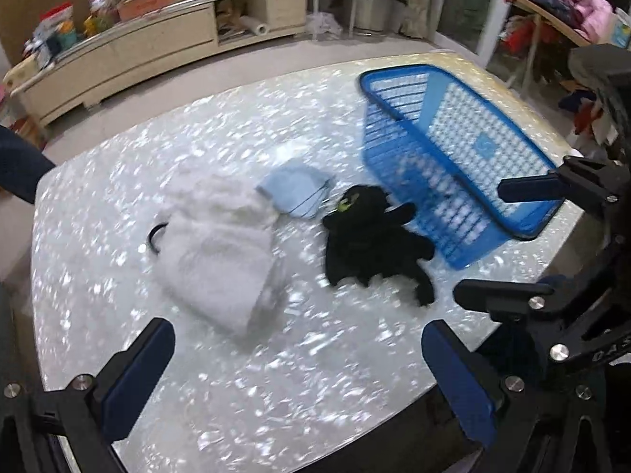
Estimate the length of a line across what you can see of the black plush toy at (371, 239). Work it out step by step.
Actual size: about 13.4 cm
Opposite edges: (322, 229), (435, 253)
Size in pixels = sqrt((435 - 322)^2 + (253 - 229)^2) = 116 px
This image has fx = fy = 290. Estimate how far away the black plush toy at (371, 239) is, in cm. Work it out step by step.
Depth = focal length * actual size / size in pixels = 290 * 13.4 / 116 = 33.5 cm
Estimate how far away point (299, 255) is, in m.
0.338
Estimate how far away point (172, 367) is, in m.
0.267
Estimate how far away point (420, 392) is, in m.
0.255
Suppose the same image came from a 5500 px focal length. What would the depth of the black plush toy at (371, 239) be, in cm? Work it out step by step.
Depth = focal length * actual size / size in pixels = 5500 * 13.4 / 116 = 635.3 cm
